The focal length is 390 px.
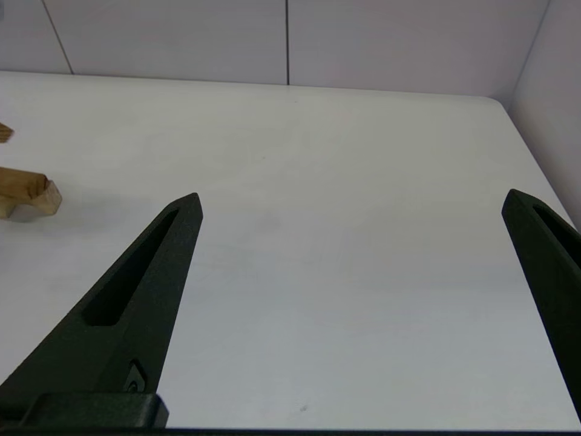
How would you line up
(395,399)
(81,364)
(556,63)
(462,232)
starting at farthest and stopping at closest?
1. (556,63)
2. (462,232)
3. (395,399)
4. (81,364)

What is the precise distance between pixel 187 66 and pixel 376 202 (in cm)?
40.0

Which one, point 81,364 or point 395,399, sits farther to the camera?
point 395,399

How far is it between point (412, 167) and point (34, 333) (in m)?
0.43

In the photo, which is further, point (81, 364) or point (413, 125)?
point (413, 125)

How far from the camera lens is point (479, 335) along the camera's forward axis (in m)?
0.31

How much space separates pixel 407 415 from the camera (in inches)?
10.44

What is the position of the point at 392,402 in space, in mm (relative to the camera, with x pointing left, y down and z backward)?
(-73, 131, -272)

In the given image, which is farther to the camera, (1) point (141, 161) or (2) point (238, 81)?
(2) point (238, 81)

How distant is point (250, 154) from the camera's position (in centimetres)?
51.8

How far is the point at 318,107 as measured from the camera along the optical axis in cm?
62.0

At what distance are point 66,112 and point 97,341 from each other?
2.127ft

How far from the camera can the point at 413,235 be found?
1.306 feet

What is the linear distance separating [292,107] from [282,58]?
7.7cm

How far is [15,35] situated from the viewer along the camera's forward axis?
642 mm

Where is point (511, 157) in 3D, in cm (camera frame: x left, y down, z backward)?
(-29.8, -8.1, -50.6)

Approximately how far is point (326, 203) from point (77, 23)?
493 mm

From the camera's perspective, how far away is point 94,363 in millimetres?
68

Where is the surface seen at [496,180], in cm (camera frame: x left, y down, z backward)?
(-25.6, -4.6, -46.9)

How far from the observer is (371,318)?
12.81 inches

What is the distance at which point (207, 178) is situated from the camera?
1.574 ft

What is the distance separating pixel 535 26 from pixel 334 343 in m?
0.54

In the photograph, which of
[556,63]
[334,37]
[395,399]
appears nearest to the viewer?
[395,399]
